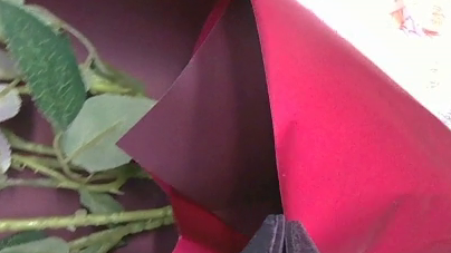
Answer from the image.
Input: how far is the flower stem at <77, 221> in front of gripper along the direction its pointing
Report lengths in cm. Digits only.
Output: 2.9
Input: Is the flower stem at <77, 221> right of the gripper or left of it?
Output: left
